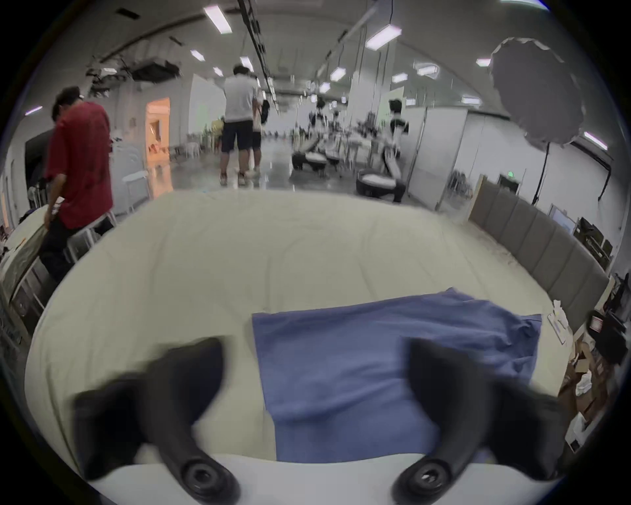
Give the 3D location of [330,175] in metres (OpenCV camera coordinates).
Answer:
(0.298, -1.557, 3.535)

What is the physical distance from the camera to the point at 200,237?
447 millimetres

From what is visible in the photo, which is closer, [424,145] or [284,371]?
[284,371]

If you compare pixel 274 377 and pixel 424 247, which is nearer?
pixel 274 377

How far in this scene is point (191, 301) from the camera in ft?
0.918

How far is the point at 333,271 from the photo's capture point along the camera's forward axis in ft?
1.352

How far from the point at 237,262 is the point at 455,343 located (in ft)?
1.593

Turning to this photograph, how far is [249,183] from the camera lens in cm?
248.6

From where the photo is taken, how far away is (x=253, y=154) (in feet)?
8.614

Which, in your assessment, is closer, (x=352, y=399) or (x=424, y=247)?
(x=352, y=399)

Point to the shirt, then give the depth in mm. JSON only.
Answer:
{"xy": [358, 370], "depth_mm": 228}

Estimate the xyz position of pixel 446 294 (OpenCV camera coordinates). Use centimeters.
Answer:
(32.5, 10.2, 38.7)

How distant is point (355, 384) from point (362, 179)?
2617 mm

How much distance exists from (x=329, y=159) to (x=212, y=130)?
194.73 inches

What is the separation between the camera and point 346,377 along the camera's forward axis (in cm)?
21.7

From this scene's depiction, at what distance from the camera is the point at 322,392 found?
0.197 metres

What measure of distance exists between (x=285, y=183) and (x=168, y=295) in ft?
8.701

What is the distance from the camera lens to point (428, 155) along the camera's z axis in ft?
8.353
